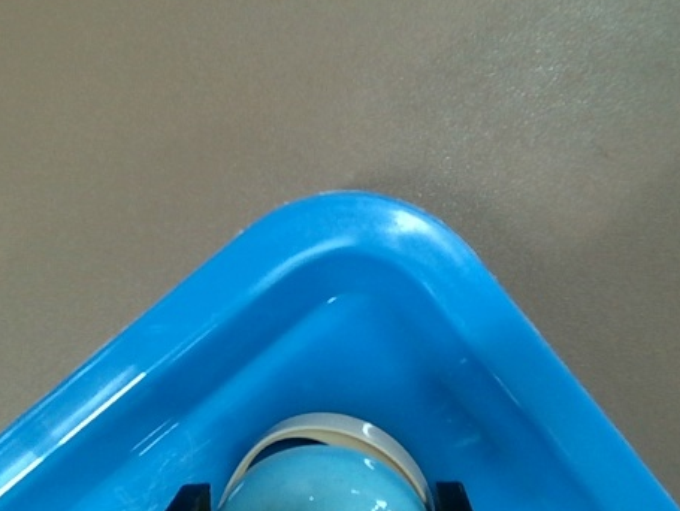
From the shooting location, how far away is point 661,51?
16.2cm

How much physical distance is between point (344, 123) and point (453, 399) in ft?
0.278

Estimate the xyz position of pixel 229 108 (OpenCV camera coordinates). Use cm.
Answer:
(-3.2, -4.2, 17.2)

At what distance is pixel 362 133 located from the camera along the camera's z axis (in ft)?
0.553

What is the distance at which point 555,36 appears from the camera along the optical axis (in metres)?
0.165

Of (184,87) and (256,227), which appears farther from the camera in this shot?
(184,87)

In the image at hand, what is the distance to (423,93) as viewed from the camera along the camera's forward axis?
0.168 m

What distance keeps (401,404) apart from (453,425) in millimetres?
16

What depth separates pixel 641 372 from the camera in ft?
0.523

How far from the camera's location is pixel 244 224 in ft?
0.559

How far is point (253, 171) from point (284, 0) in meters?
0.050

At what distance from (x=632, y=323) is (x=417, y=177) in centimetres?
7.4

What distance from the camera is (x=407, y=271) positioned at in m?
0.134

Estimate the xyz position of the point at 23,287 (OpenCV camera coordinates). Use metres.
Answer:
(-0.095, 0.010, 0.175)

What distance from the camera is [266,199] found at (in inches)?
6.70

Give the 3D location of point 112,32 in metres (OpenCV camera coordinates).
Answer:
(-0.067, -0.065, 0.176)

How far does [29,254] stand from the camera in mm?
175

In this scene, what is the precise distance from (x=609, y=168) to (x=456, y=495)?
3.91 inches

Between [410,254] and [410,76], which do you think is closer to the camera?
[410,254]

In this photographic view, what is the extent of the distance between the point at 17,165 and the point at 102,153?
0.026 metres

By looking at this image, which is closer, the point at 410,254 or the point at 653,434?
the point at 410,254
